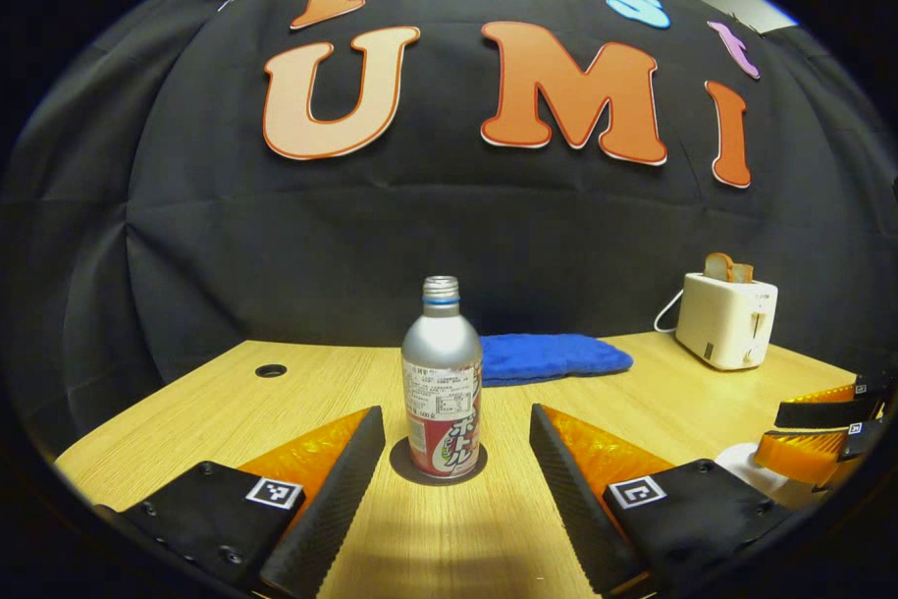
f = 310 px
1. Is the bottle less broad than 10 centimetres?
Yes
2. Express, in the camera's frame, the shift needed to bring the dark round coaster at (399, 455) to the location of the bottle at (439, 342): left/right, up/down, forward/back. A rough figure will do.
Right: 4 centimetres, up: 13 centimetres and back: 4 centimetres
